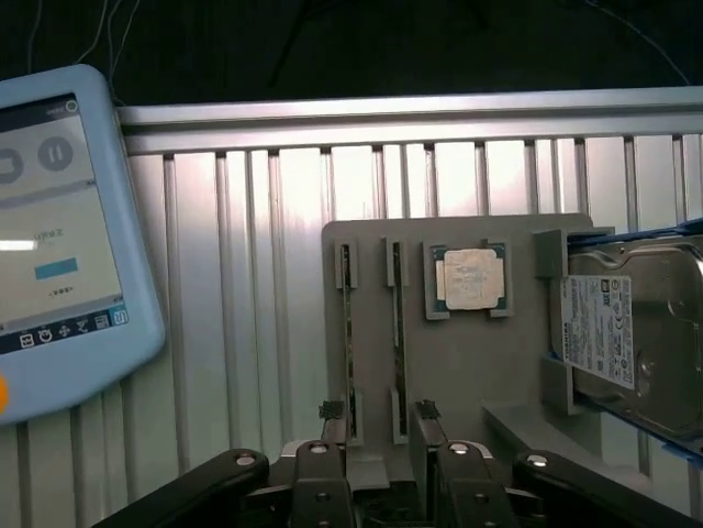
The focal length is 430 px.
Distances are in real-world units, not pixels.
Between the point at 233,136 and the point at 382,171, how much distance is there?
117mm

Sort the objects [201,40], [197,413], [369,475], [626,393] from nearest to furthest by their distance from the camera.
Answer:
[626,393], [369,475], [197,413], [201,40]

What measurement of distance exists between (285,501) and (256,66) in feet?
3.972

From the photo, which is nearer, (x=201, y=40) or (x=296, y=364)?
(x=296, y=364)

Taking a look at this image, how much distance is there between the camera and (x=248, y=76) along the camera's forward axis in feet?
3.702

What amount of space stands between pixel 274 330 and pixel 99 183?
15.8 centimetres

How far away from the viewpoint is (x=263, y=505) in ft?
0.295

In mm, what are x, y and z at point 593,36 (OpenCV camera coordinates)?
(674, -643, 1183)

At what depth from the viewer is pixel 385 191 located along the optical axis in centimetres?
33.2

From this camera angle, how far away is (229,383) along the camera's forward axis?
1.065 feet

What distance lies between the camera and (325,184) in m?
0.334

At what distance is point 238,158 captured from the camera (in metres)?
0.329

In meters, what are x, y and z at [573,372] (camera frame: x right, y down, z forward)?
(0.151, 0.070, 0.290)

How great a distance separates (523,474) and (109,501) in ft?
1.116

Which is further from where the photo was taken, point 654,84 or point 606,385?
point 654,84

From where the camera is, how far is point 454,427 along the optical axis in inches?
12.69

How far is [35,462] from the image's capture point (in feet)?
1.052
